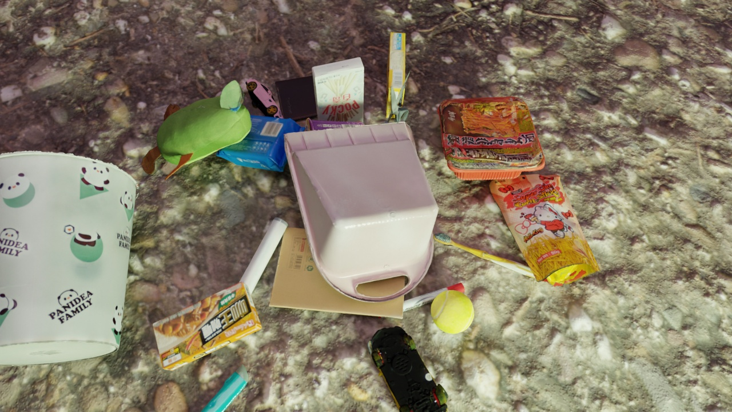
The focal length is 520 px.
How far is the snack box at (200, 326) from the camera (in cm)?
79.0
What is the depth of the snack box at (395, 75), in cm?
99.8
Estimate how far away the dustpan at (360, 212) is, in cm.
83.8
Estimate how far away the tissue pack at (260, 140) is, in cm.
93.0
